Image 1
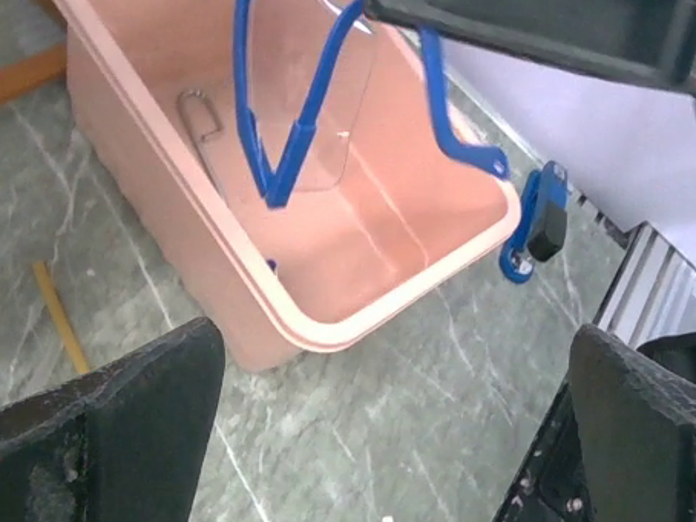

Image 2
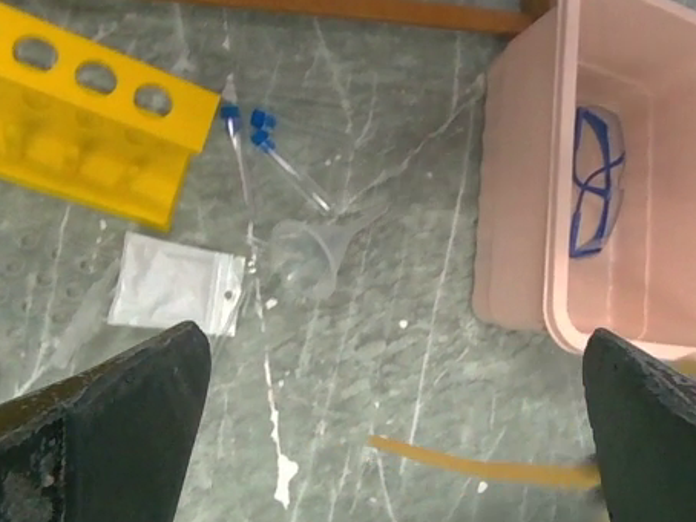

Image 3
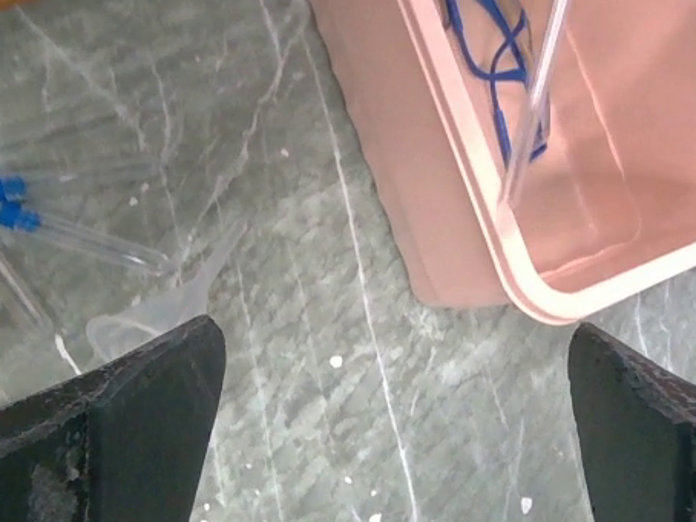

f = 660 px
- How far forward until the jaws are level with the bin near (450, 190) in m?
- About 0.145 metres along the axis.
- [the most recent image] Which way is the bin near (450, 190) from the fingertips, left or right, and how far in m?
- 0.018 metres right.
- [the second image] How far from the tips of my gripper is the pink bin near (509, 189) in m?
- Looks like 0.398 metres.
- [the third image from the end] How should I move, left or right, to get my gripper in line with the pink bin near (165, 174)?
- My answer: left.
